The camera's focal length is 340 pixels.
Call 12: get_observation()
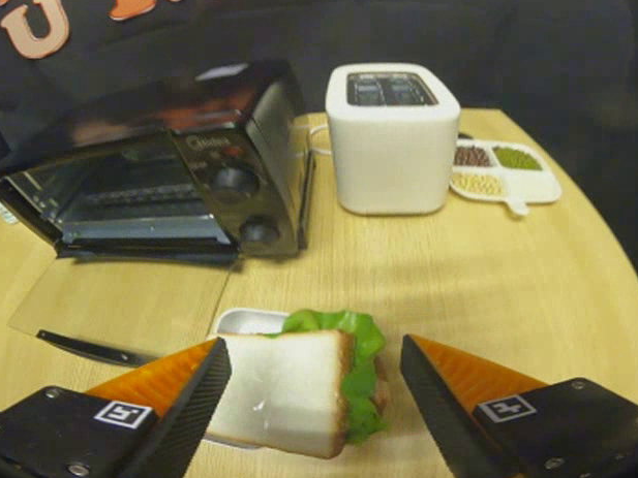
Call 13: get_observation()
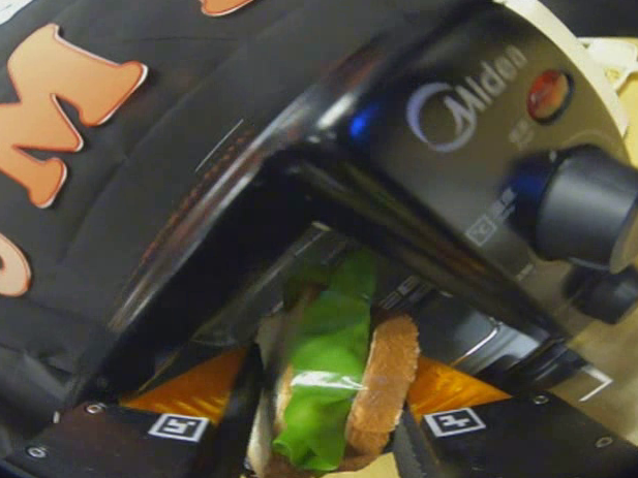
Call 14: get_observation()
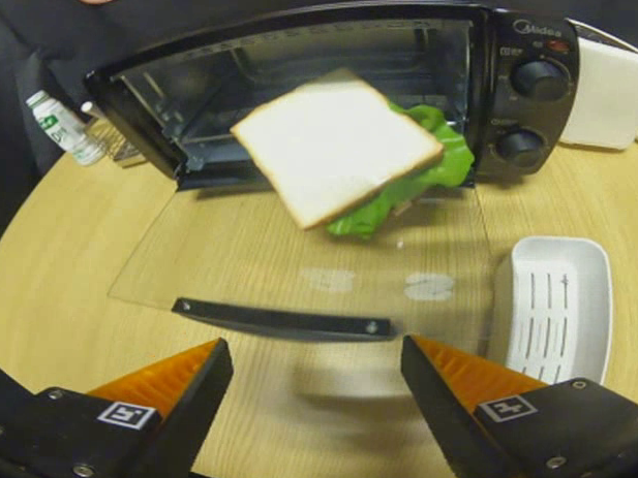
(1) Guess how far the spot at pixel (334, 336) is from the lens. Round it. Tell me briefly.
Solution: Roughly 22 centimetres from the viewpoint.
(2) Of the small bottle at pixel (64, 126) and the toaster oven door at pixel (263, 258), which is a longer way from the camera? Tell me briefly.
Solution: The farther one is the small bottle.
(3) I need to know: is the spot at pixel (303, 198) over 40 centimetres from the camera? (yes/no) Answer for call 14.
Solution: No
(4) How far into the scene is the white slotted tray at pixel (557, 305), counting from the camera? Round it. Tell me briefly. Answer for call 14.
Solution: Somewhere near 19 centimetres.
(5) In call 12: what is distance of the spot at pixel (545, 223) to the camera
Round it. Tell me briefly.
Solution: Estimated at 31 centimetres.
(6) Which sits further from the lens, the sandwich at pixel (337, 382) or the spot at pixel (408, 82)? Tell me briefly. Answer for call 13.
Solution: Farther: the sandwich at pixel (337, 382)
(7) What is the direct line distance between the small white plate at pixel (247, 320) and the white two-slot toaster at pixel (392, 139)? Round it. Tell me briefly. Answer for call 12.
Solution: About 20 centimetres apart.
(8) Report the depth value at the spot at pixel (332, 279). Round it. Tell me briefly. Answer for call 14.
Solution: Somewhere near 26 centimetres.
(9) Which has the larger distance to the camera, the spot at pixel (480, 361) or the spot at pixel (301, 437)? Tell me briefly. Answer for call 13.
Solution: The spot at pixel (480, 361) is further.
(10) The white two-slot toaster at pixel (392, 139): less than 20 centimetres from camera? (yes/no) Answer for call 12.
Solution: No
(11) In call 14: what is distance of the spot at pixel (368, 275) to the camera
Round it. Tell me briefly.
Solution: Roughly 25 centimetres from the viewpoint.
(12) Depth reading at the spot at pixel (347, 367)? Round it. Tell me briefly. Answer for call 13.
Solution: The spot at pixel (347, 367) sits about 9 centimetres away.
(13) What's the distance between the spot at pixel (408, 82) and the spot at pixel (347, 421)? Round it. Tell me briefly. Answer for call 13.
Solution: Roughly 9 centimetres.
